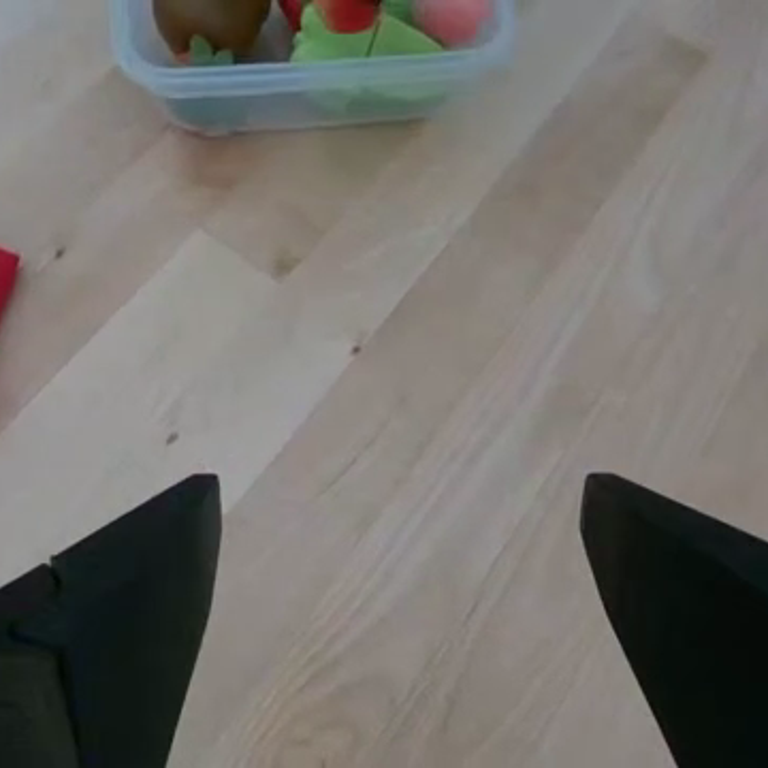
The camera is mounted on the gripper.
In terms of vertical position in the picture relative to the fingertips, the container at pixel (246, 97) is further up.
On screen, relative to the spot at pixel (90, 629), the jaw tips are higher.
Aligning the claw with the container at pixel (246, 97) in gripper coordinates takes 0.055 m left and 0.074 m up.
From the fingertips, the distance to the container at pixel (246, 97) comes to 0.256 m.
